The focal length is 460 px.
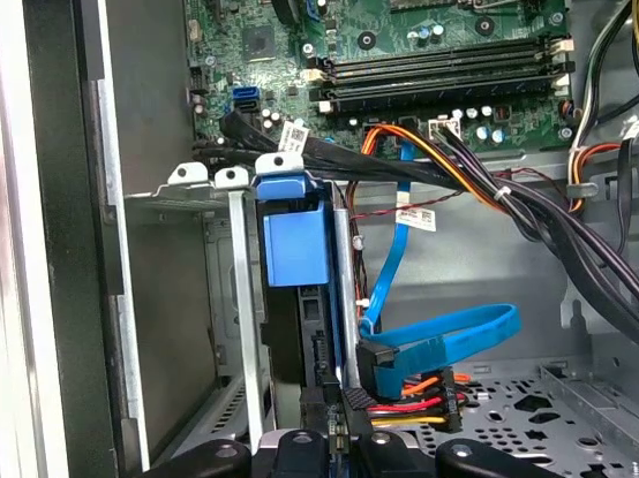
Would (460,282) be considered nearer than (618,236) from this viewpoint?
No

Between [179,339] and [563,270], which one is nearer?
[179,339]

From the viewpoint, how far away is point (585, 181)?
0.273 m

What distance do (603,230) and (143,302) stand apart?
0.788ft

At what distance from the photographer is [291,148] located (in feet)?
0.773

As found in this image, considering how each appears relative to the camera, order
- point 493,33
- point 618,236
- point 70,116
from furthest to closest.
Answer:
point 493,33 → point 618,236 → point 70,116

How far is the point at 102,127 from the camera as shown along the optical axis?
15.8 centimetres

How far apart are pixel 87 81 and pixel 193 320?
0.541ft

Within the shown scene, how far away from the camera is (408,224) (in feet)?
0.831

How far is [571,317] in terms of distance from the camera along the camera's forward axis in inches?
10.05

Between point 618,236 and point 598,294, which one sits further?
point 618,236

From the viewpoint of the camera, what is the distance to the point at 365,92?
0.289 meters

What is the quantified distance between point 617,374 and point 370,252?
6.43 inches

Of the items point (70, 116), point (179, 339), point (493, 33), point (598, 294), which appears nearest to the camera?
point (70, 116)

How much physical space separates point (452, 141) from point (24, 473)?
0.396 metres

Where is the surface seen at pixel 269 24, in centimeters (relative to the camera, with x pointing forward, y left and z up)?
(30.3, 3.4, 14.4)

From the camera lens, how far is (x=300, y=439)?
113 mm

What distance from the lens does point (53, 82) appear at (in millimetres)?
152

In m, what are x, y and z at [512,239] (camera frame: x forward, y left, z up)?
(0.314, -0.131, 0.000)

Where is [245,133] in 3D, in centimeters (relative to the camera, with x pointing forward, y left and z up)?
(25.1, 4.1, 5.9)

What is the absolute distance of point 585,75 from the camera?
0.968 ft

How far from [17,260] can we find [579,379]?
16.14 inches

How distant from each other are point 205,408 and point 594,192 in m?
0.255
